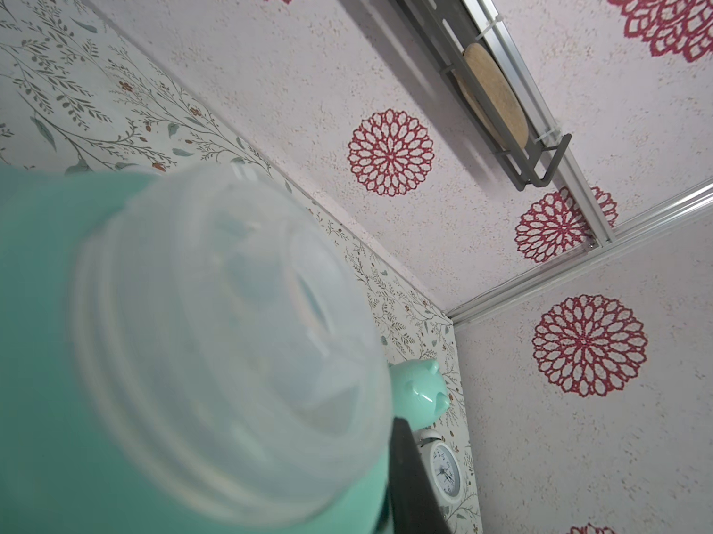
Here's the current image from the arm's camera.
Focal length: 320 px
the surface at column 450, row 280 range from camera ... 0.846 m.
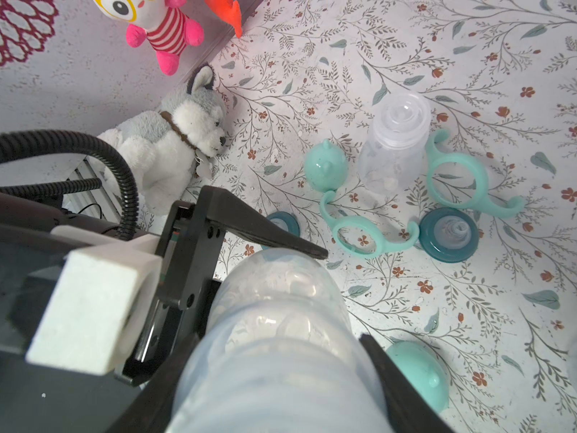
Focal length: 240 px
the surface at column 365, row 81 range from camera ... 0.415 m.
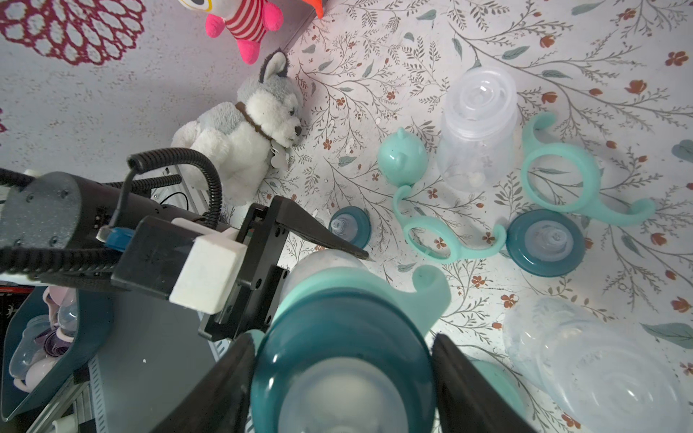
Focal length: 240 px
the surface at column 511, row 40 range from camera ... 0.327 m.
